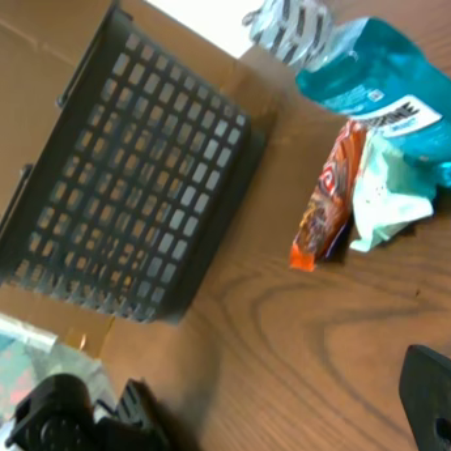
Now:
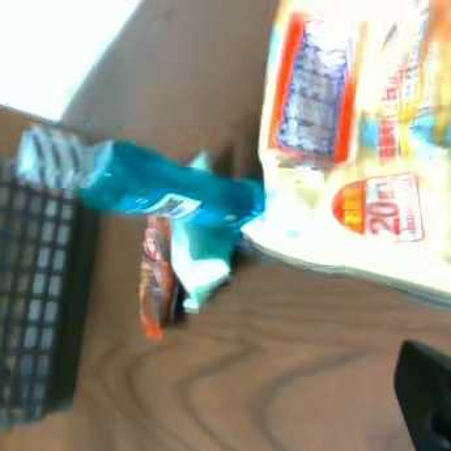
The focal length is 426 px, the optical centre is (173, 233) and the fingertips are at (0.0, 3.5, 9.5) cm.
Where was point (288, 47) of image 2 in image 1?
out of view
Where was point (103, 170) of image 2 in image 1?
[348, 48]
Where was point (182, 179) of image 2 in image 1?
[430, 85]
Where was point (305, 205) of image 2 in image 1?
out of view
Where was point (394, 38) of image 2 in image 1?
out of view
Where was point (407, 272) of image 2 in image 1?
out of view
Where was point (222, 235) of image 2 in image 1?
[426, 178]
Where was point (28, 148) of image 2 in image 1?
[275, 3]
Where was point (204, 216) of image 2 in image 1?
[432, 139]
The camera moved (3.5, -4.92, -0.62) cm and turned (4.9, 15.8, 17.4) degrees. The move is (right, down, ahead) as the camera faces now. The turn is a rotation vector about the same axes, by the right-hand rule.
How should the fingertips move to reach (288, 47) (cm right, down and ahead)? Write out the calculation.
Match in image 1: out of view, so can't triangulate
Estimated depth ≈ 21.0 cm
Right of the camera = (x - centre x) * depth / focal length = (288 - 173) * 21.0 / 426 = 5.7 cm
Down from the camera = (y - centre y) * depth / focal length = (47 - 233) * 21.0 / 426 = -9.2 cm
From the fingertips = (right, down, depth) - fingertips = (5.7, -9.2, 21.0) - (0.0, 3.5, 9.5) = (5.7, -12.7, 11.5) cm
Between the fingers? no
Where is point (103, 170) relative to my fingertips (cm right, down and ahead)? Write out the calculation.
Match in image 1: (348, 48)
Lens distortion: small
Without the rotation = (348, 48) rotated by (-4.9, -15.8, -17.4) degrees = (169, 75)
Parallax in y = 75 - 170 = -95 px
Pixels from centre = 75 - 233 = -158 px
Depth = (focal length * move down - pixels from centre * move ahead) / parallax = (426 * (-4.92) - (-158) * (-0.62)) / (-95) = (-2095.92 - 97.96) / (-95) = -2193.88 / (-95) = 23.1 cm
Right of the camera = (x - centre x) * depth / focal length = (103 - 173) * 23.1 / 426 = -3.8 cm
Down from the camera = (y - centre y) * depth / focal length = (170 - 233) * 23.1 / 426 = -3.4 cm
From the fingertips = (right, down, depth) - fingertips = (-3.8, -3.4, 23.1) - (0.0, 3.5, 9.5) = (-3.8, -6.9, 13.6) cm
Between the fingers? no
